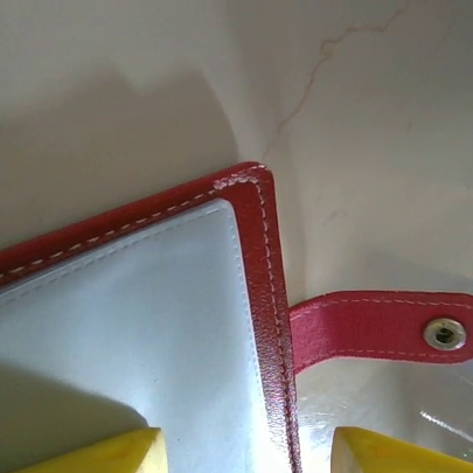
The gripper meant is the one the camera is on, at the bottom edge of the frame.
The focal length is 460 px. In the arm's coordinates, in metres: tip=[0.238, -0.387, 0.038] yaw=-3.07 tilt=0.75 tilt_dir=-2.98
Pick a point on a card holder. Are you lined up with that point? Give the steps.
Card holder: pixel (101, 339)
Where the gripper would land if lowered vertically: (209, 421)
Gap right in the image ≈ -0.021 m
Gap up in the image ≈ 0.029 m
Image right, in the arm's axes = (cos(yaw), sin(yaw)) = (cos(-3.07), sin(-3.07)) = (-0.997, -0.072)
Image up, in the arm's axes = (-sin(yaw), cos(yaw)) = (0.072, -0.997)
Move = gap right * image right + gap up * image up = -0.021 * (-0.997, -0.072) + 0.029 * (0.072, -0.997) = (0.023, -0.027) m
Target = tip + move = (0.238, -0.387) + (0.023, -0.027) = (0.261, -0.414) m
Length of the move = sqrt(0.023^2 + (-0.027)^2) = 0.035 m
Lined up (within 0.02 m)? 0.035 >= 0.02, so no
